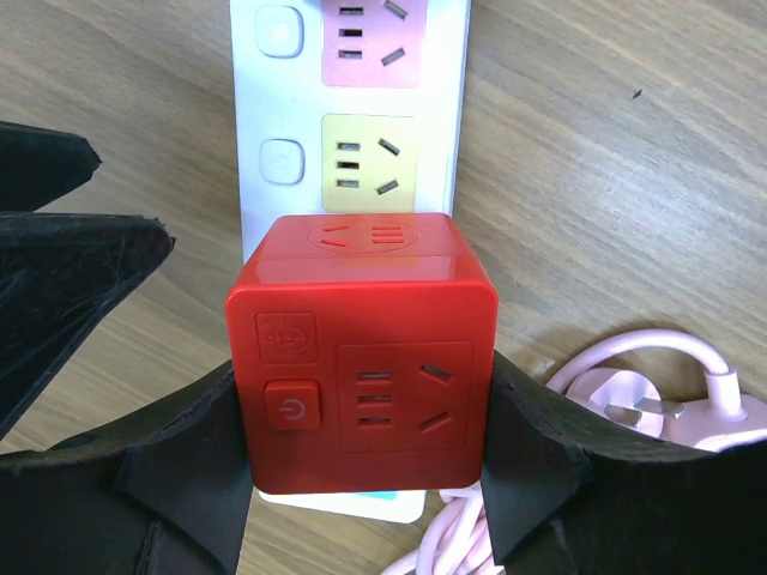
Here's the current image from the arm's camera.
Q: Output the position of the white power strip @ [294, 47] relative to the camera: x, y, z in cm, axes x right, y down, z forward.
A: (-3.0, -8.1, 15.6)
Q: Find the red cube plug in the camera frame (x right, y down, z forward) and report its coordinates in cm.
A: (-0.5, 0.6, 10.2)
